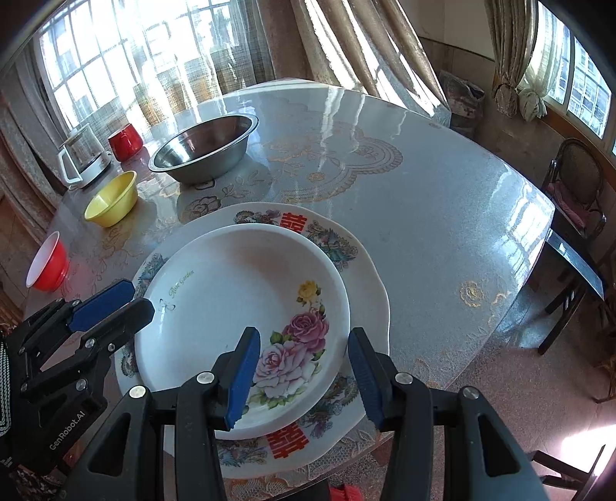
Does the camera see the round table located at (423,200) at a greater distance than point (453,138)? (Y/N)
=> N
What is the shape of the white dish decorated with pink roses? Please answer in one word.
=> Round
I want to know how far the larger patterned plate located at (346,246) is from the camera. Roughly is fine.
=> 16 cm
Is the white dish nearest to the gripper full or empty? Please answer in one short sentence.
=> The white dish is empty.
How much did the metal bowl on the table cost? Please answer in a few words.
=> The photo cannot show its price.
Find which of the red mug located at (125,140) and the steel bowl located at (203,146) lies farther from the camera.
=> the red mug
Does the camera see point (379,179) from a shorter distance than point (375,73)? (Y/N)
=> Y
